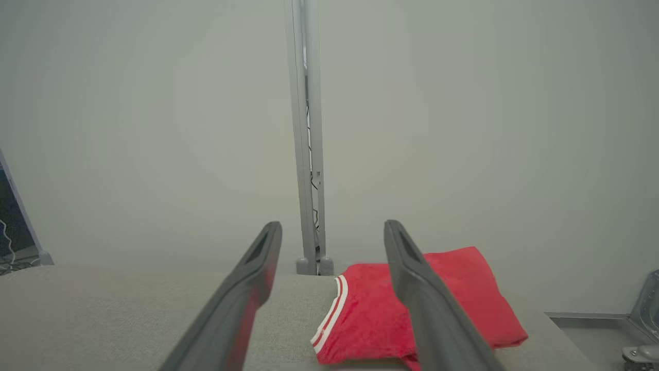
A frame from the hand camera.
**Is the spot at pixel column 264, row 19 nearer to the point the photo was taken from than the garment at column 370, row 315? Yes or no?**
No.

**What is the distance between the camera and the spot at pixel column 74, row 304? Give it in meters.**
0.397

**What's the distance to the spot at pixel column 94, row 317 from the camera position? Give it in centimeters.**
36.1

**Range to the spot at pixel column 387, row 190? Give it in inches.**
27.0

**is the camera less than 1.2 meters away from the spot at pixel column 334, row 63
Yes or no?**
Yes.

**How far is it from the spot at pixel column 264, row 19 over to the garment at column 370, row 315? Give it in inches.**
24.9

